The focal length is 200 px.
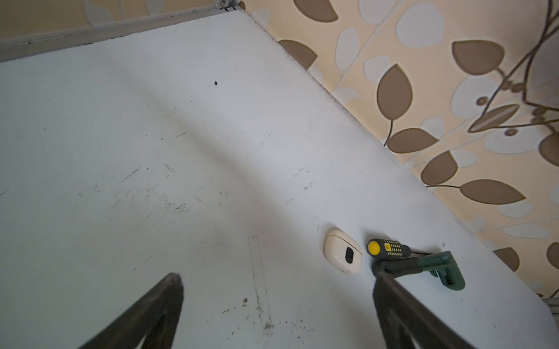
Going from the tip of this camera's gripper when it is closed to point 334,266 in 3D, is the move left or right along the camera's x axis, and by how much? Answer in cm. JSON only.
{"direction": "right", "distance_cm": 7.3}

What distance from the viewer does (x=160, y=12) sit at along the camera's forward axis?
355 millimetres

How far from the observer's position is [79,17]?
10.42 inches

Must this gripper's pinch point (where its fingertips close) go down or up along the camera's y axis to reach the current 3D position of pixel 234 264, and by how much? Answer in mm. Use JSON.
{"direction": "down", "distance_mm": 37}

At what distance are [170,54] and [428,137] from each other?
0.550 metres

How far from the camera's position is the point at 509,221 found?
0.496 meters

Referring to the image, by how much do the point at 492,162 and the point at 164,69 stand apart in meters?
0.667

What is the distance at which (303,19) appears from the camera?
1.425 feet

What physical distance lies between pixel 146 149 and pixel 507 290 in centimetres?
80.6

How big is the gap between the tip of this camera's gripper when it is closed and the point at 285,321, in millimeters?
142

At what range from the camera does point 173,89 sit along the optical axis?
10.21 inches

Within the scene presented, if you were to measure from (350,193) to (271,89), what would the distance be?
22.9cm

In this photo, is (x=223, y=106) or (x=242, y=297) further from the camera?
(x=223, y=106)

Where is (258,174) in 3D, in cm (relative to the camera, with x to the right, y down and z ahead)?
(-2.8, 0.1, 26.6)

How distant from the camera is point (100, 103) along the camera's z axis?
20.7cm

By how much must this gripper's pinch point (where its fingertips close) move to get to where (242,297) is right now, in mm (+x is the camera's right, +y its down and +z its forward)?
(-35, 63, 99)

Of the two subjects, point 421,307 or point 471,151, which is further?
point 471,151

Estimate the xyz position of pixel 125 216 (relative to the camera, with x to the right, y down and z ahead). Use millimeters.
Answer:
(-139, 36, 176)

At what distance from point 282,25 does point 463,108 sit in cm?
42.9

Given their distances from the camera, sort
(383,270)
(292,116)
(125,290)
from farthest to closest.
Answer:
(292,116)
(383,270)
(125,290)

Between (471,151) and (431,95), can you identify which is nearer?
(431,95)

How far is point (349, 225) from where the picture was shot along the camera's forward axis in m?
0.308

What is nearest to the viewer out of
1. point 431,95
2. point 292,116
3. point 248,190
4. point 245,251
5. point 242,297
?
point 242,297

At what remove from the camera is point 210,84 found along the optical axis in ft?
0.971

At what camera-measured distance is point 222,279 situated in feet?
0.627

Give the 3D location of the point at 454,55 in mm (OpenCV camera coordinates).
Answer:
(328, -208, 364)

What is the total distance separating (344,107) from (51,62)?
1.678 feet
